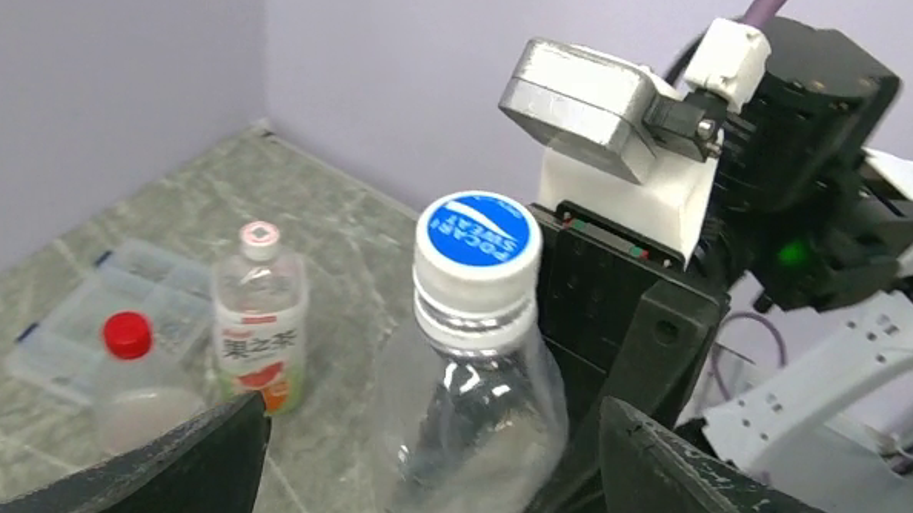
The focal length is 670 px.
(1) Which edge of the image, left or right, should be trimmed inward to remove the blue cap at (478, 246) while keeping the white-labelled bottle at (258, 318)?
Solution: Right.
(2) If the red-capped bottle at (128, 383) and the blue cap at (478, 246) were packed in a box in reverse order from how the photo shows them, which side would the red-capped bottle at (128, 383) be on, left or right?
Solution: Right.
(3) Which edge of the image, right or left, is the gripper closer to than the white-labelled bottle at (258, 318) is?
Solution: Right.
